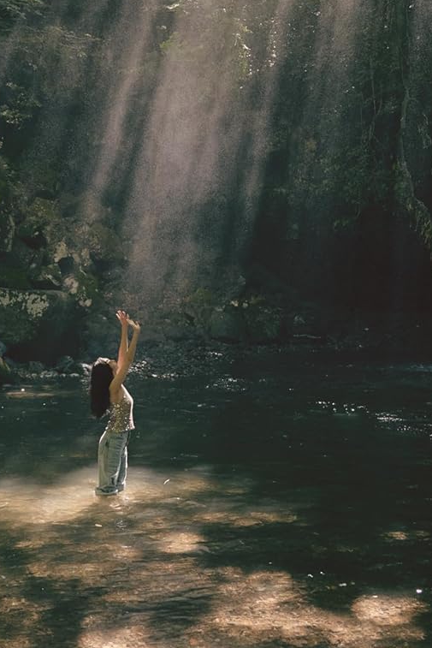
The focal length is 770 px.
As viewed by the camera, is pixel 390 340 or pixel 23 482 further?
pixel 390 340

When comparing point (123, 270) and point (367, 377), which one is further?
point (123, 270)

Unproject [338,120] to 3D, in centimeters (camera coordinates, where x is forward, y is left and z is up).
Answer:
(2938, -457, 763)

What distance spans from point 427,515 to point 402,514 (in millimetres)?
252

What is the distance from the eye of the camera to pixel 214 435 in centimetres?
1311

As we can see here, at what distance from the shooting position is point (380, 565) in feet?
22.0

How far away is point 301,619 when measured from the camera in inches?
216

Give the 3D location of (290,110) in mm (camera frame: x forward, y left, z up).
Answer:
(31243, -2956, 8520)

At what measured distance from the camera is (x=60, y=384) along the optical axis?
1906 cm

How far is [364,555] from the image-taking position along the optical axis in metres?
6.98

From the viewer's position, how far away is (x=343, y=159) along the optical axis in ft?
93.0

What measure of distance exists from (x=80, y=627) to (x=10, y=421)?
30.7 ft

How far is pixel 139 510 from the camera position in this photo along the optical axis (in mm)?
8522

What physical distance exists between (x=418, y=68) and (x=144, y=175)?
38.2 feet

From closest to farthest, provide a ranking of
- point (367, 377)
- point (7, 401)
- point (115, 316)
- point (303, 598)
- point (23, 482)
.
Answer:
point (303, 598) < point (23, 482) < point (7, 401) < point (367, 377) < point (115, 316)

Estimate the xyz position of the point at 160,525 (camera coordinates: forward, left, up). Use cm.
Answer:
(796, 58, -208)

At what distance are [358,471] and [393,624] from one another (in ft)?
16.6

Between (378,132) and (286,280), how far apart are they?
21.5ft

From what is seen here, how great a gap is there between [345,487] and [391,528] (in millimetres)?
1733

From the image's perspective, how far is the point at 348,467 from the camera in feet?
34.9

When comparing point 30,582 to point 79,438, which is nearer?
point 30,582

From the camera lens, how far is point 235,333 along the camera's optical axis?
26512mm

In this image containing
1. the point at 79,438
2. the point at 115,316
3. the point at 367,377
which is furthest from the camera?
the point at 115,316
